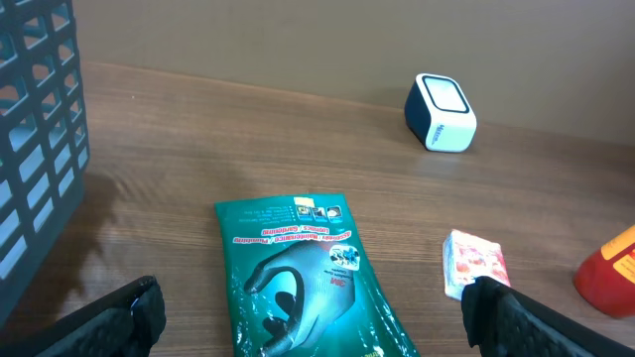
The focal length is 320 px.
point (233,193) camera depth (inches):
14
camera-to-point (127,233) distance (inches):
11
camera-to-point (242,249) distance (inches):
11
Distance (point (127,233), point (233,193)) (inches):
4
